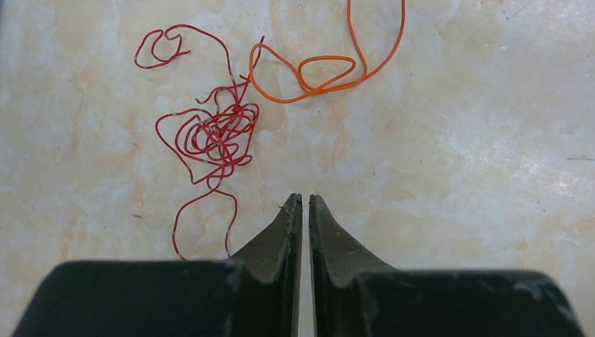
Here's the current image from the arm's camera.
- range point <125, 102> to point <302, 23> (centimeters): 15
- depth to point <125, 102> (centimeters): 26
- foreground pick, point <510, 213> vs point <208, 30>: point <510, 213>
